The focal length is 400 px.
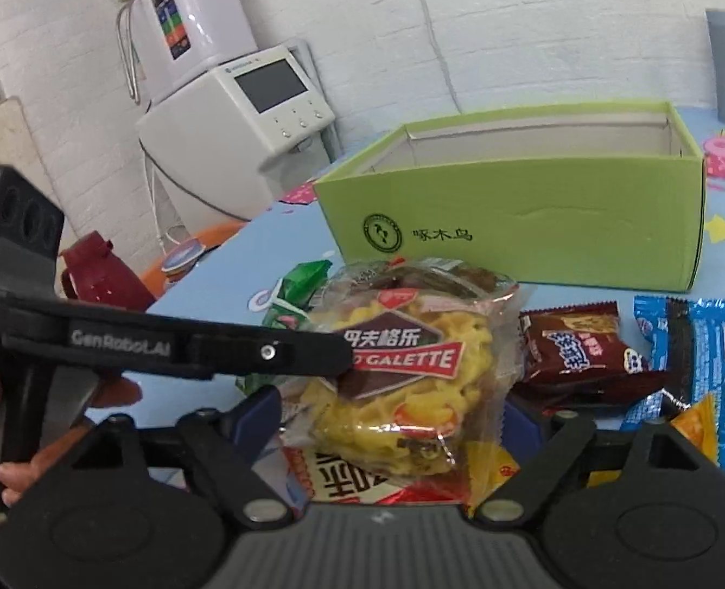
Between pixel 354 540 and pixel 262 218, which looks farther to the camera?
pixel 262 218

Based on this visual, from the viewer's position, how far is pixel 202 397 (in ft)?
0.96

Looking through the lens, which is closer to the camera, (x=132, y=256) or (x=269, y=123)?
(x=269, y=123)

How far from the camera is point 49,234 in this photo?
172 millimetres

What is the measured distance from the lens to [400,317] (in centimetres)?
15.7

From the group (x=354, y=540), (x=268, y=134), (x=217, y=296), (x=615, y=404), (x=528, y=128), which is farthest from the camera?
(x=268, y=134)

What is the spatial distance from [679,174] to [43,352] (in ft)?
0.95

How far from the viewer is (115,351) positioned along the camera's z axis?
10.6 cm

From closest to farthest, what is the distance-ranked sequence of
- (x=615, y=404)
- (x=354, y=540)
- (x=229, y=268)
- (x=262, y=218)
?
(x=354, y=540)
(x=615, y=404)
(x=229, y=268)
(x=262, y=218)

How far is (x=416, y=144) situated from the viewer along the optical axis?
42.0 centimetres

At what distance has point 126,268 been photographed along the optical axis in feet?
1.99

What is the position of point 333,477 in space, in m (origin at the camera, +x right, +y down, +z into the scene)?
(-0.013, 0.080, 0.163)

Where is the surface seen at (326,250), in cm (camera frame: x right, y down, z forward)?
(-3.9, -4.7, 43.1)

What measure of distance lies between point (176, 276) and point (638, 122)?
84.0 centimetres

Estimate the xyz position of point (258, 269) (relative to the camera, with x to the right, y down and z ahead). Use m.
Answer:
(-0.120, -0.029, 0.457)

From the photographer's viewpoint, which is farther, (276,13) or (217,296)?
(276,13)

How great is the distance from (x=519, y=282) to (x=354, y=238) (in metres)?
0.14

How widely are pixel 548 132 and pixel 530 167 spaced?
160 millimetres

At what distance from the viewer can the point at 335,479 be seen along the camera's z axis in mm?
162

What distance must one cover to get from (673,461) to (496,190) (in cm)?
20.3

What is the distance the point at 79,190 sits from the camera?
34.29 inches

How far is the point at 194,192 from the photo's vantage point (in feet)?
3.06

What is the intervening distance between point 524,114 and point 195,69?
70.4 cm
